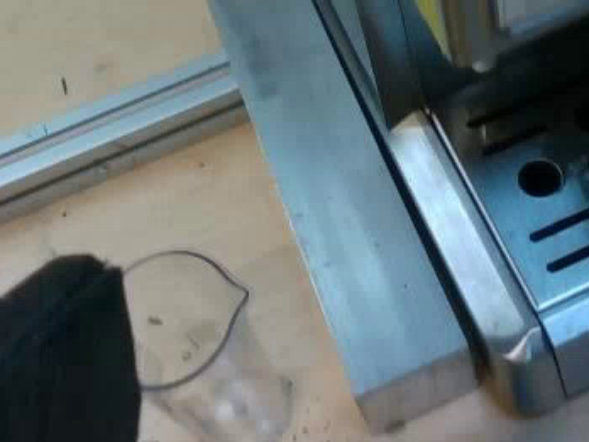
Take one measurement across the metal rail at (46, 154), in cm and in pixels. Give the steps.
Actual span ≈ 3.6 cm
Endpoints: (36, 129), (63, 195)
Span in pixels = √((63 − 36)² + (195 − 129)²) = 71 px
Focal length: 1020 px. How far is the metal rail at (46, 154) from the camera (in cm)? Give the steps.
Depth = focal length × actual span / span in pixels = 1020 × 3.6 / 71 = 51.7 cm
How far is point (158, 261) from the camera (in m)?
0.38
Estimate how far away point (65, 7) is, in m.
0.61
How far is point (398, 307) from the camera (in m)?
0.43
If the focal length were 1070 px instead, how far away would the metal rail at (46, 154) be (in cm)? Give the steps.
Depth = focal length × actual span / span in pixels = 1070 × 3.6 / 71 = 54.3 cm
